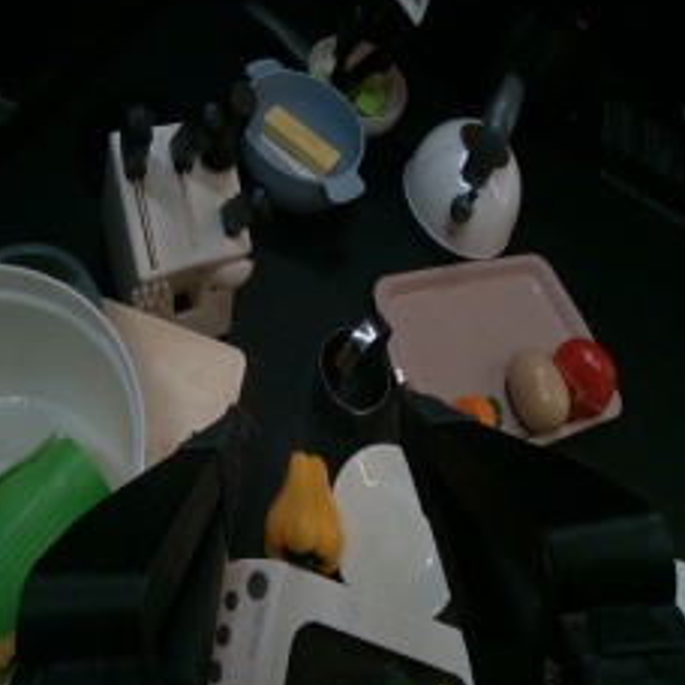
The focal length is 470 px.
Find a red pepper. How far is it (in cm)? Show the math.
Location: (584, 374)
Endpoints: (570, 380), (613, 367)
Apparent size = √((613 − 570)² + (380 − 367)²) = 45 px
Actual size ≈ 3.5 cm
Distance from the camera = focal length × actual size ÷ apparent size = 470 × 3.5 ÷ 45 = 36.6 cm
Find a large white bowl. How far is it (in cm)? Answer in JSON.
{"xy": [19, 334], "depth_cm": 19.2}
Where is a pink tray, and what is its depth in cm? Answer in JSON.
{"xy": [455, 304], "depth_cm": 44.3}
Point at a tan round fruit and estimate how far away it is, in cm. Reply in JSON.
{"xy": [539, 392], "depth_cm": 37.4}
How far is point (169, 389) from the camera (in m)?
0.233
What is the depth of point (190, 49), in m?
0.532
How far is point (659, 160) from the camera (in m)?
0.638
